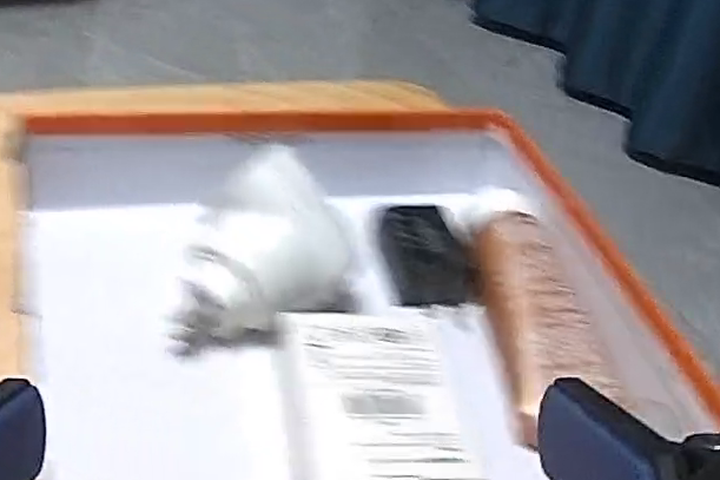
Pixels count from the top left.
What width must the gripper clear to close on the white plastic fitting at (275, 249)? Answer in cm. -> 6.3 cm
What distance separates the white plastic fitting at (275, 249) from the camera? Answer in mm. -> 325 mm
